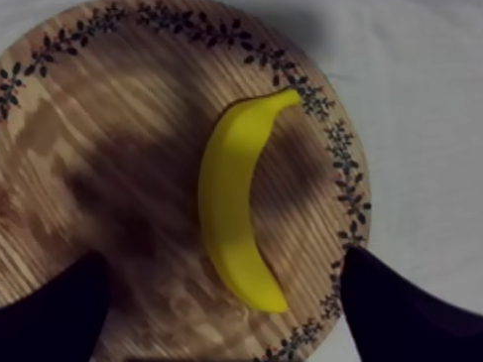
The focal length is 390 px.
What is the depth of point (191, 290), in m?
0.253
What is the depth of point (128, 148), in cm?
23.8
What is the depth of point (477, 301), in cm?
31.7
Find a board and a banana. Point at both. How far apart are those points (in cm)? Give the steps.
Board: pixel (74, 158), depth ≈ 23.1 cm
Banana: pixel (238, 202), depth ≈ 22.4 cm
Offset across the image ≈ 10.8 cm
Depth offset = 23.1 − 22.4 = 0.7 cm
Straight-line distance = √(offset across the image² + depth offset²) = √(10.8² + 0.7²) = 10.8 cm
